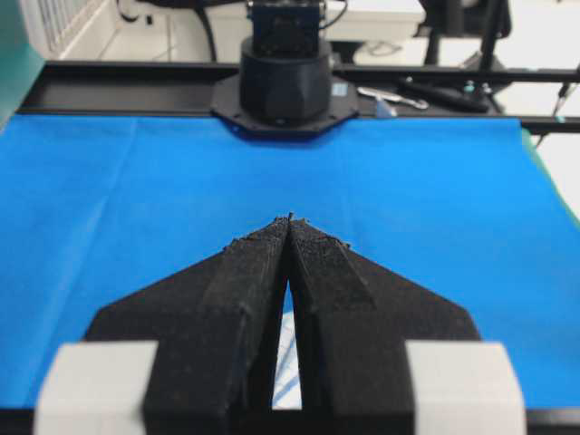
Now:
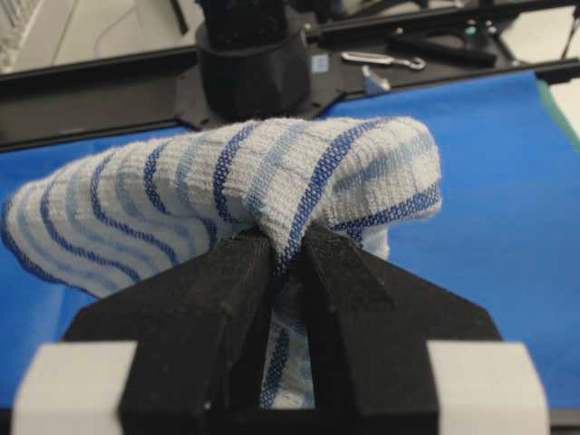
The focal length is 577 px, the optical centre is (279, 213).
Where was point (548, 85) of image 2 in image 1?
[530, 134]
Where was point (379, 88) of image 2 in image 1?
[387, 113]
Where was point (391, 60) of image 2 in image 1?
[400, 98]
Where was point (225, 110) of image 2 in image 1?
[254, 111]
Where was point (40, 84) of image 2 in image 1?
[92, 73]
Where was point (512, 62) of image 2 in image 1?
[502, 114]
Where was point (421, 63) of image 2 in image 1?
[425, 105]
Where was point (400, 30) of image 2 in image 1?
[410, 79]
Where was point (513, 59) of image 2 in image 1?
[503, 113]
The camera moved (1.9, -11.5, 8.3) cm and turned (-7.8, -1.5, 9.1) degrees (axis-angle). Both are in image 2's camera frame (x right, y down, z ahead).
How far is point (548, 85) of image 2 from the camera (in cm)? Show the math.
In image 1: (530, 134)
Lens distortion: small
Without the rotation = (530, 134) rotated by (7.8, 1.5, -9.1) degrees = (534, 8)
Parallax in y = 8 - 85 = -77 px
Pixels from centre = 8 - 213 = -205 px
Depth = (focal length × move down - pixels from centre × move ahead) / parallax = (577 × (-11.5) - (-205) × 8.3) / (-77) = (-6635.5 - (-1701.5)) / (-77) = -4934 / (-77) = 64.1 cm
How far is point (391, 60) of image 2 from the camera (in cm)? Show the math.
In image 1: (400, 98)
Lens distortion: small
Without the rotation = (400, 98) rotated by (7.8, 1.5, -9.1) degrees = (394, -7)
Parallax in y = -7 - 60 = -67 px
Pixels from centre = -7 - 213 = -220 px
Depth = (focal length × move down - pixels from centre × move ahead) / parallax = (577 × (-11.5) - (-220) × 8.3) / (-67) = (-6635.5 - (-1826)) / (-67) = -4809.5 / (-67) = 71.8 cm
